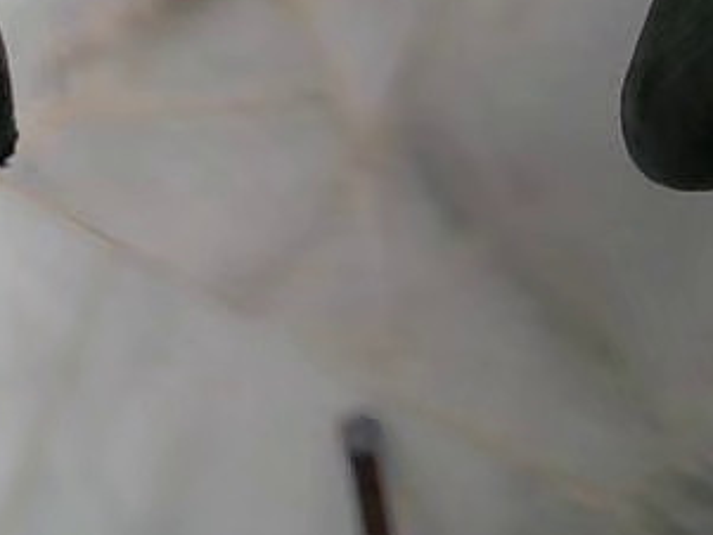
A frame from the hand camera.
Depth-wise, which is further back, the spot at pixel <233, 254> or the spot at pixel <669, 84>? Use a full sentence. From the camera's viewpoint, the farther of the spot at pixel <233, 254> and the spot at pixel <669, 84> is the spot at pixel <233, 254>.
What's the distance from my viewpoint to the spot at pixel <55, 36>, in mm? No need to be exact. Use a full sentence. The depth of the spot at pixel <55, 36> is 614 mm.
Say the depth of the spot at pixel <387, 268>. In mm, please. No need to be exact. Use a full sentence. The range from the camera to the spot at pixel <387, 268> is 658 mm.
